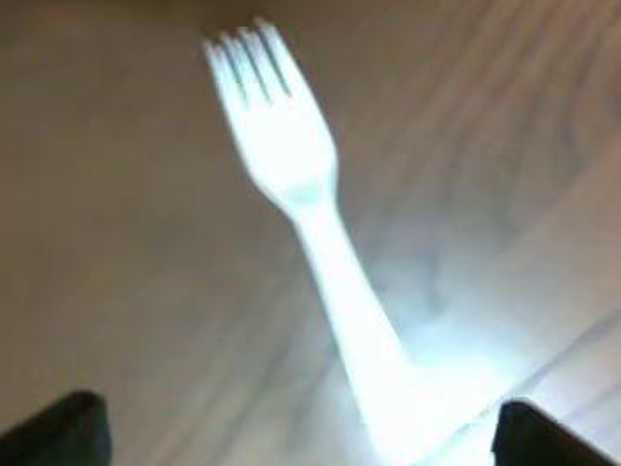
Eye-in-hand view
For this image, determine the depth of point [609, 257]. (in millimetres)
It's about 200 mm away.
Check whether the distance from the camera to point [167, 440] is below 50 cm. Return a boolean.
True
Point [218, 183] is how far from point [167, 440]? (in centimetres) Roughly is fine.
About 10 cm apart.
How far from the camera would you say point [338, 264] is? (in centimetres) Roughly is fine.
Close to 19 cm.
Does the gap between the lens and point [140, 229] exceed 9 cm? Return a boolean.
True
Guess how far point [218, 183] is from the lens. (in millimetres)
That's 184 mm.
